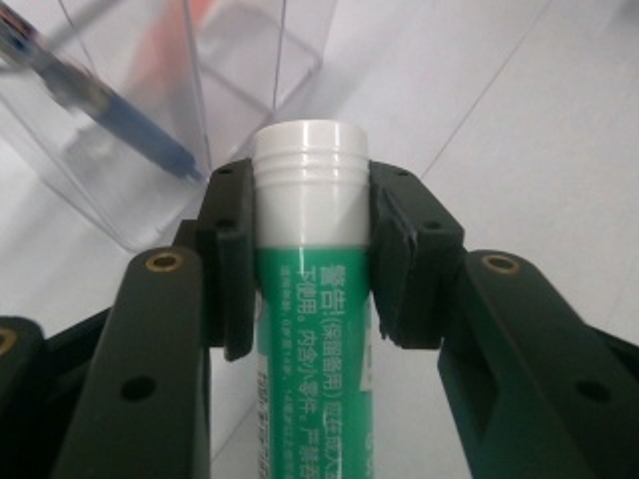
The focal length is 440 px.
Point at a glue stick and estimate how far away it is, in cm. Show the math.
Position in the image: (310, 154)
Opposite edges: (264, 300), (366, 298)
Span in the image = √((366 − 264)² + (300 − 298)²) = 102 px
Real span ≈ 1.9 cm
Depth = focal length × real span / span in the image = 440 × 1.9 / 102 = 8.2 cm
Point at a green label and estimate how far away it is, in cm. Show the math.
Position in the image: (316, 442)
Opposite edges: (260, 364), (368, 362)
Span in the image = √((368 − 260)² + (364 − 362)²) = 108 px
Real span ≈ 2.0 cm
Depth = focal length × real span / span in the image = 440 × 2.0 / 108 = 8.1 cm
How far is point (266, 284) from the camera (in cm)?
8.3
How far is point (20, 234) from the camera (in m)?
0.167
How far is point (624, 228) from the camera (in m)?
0.185
